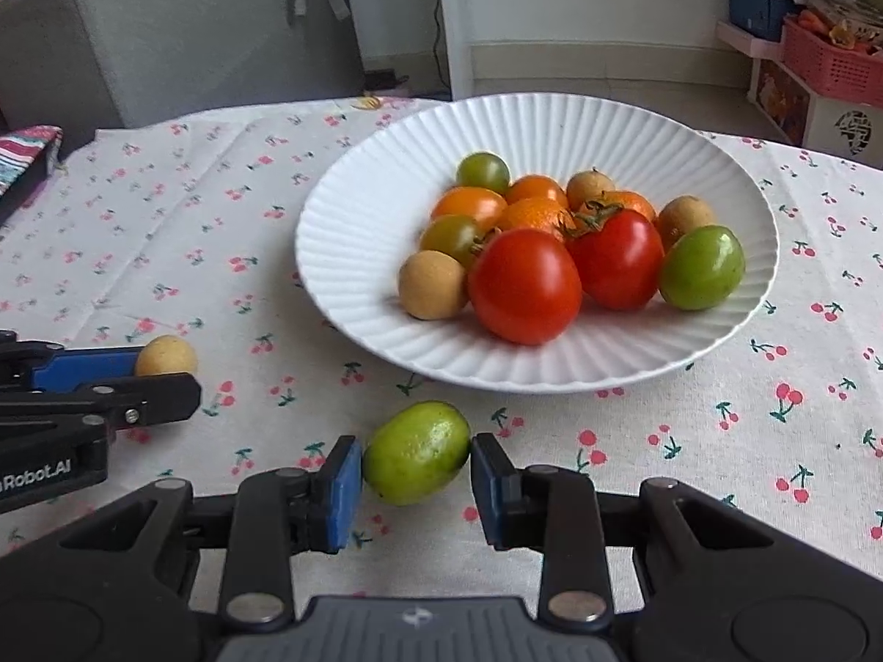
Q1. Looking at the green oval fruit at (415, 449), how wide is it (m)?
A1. approx. 0.03m

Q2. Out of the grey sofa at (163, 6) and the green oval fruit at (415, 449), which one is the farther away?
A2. the grey sofa

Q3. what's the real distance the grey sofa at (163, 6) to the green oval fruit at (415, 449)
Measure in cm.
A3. approx. 56cm

